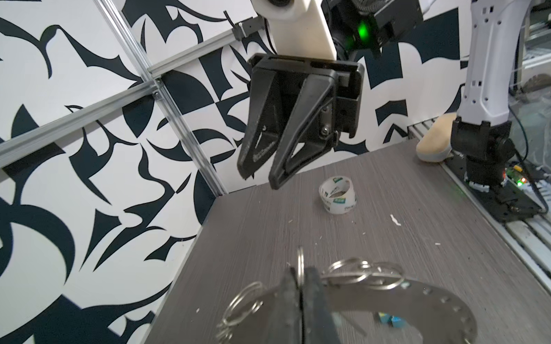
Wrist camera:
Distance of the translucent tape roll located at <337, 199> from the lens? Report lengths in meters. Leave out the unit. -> 0.55
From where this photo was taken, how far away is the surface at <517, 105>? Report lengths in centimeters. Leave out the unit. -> 57
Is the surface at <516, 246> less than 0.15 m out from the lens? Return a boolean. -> false
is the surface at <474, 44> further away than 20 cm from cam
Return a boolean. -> true
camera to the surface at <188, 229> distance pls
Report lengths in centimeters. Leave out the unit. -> 77
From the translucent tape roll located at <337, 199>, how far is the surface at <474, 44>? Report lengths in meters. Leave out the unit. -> 0.38
